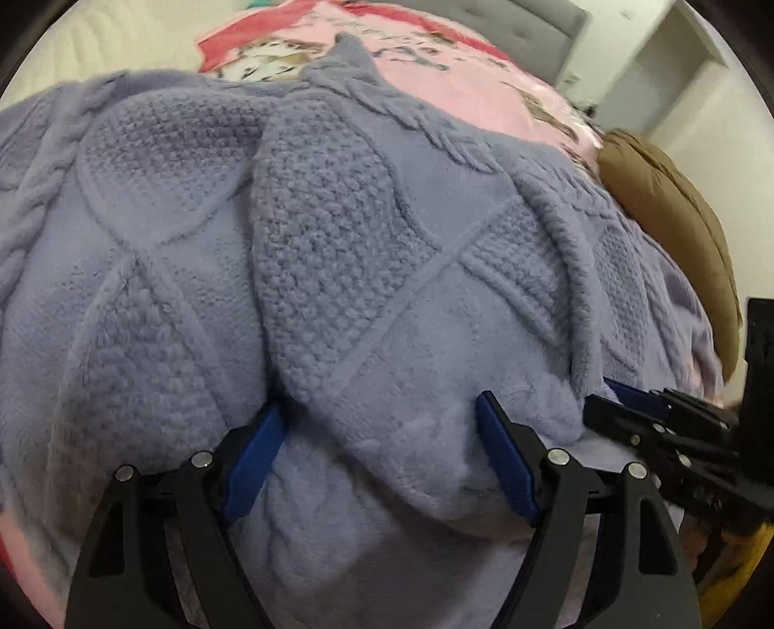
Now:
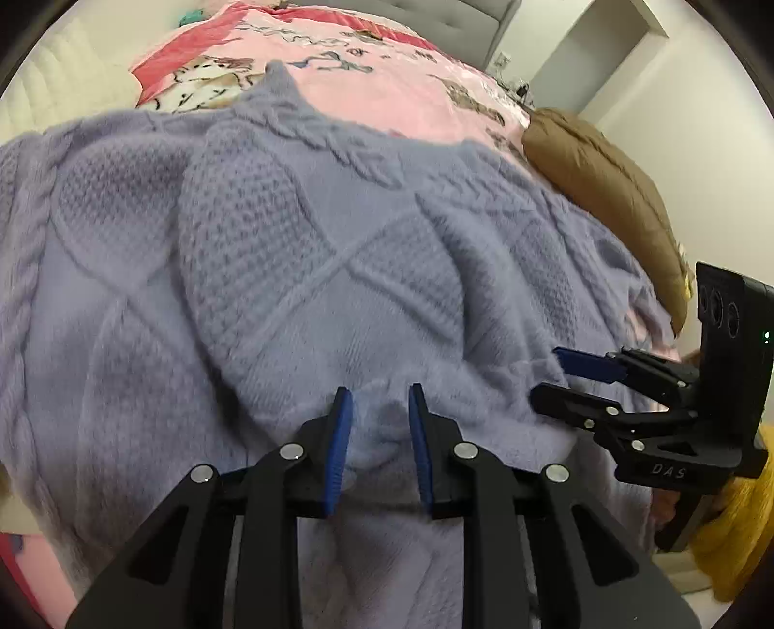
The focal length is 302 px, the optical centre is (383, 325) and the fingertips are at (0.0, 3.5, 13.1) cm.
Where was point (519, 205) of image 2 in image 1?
[599, 208]
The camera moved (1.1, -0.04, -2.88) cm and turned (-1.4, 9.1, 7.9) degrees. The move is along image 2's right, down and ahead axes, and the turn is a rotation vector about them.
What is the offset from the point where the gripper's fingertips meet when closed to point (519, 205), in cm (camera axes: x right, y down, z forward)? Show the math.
Same point in image 1: (599, 208)
Lens distortion: large, but it mostly cancels out here
Corrected for the turn = (599, 208) rotated by (1.4, -9.1, -7.9) degrees = (519, 187)
Shift in y = 187 - 205 = -18 px
Pixels from centre = 187 - 325 = -138 px
Depth = (focal length * move down - pixels from centre * move ahead) / shift = (302 * (-0.04) - (-138) * (-2.88)) / (-18) = (-12.08 - 397.44) / (-18) = -409.52 / (-18) = 22.8 cm
Right of the camera ≈ 11.9 cm
Down from the camera ≈ -10.5 cm
From the fingertips = (right, down, depth) - fingertips = (11.9, -10.5, 22.8) - (0.0, 3.5, 13.1) = (11.9, -14.0, 9.7) cm
Between the fingers? no
